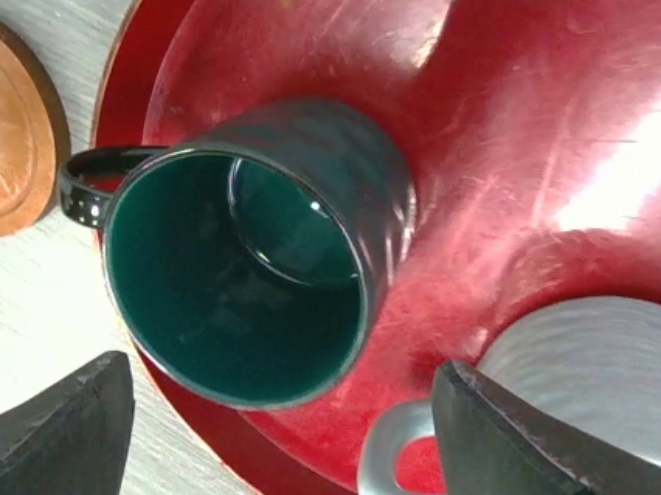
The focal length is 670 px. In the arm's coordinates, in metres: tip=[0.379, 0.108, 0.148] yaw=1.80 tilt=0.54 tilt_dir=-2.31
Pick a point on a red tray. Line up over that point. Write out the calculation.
Red tray: at (652, 79)
Spot straight below the gripper: (395, 198)
Error right in the image ≈ 0.082 m
Error up in the image ≈ 0.051 m
Image right, in the arm's axes = (cos(yaw), sin(yaw)) = (cos(1.80), sin(1.80)) = (-0.227, 0.974)
Image up, in the arm's axes = (-sin(yaw), cos(yaw)) = (-0.974, -0.227)
Move = error right × image right + error up × image up = 0.082 × (-0.227, 0.974) + 0.051 × (-0.974, -0.227) = (-0.068, 0.068) m
New position = tip + move = (0.379, 0.108) + (-0.068, 0.068) = (0.311, 0.176) m
Length of the move = √((-0.068)² + 0.068²) = 0.096 m
Lined up before the move (within 0.02 m)? 0.096 ≥ 0.02, so no
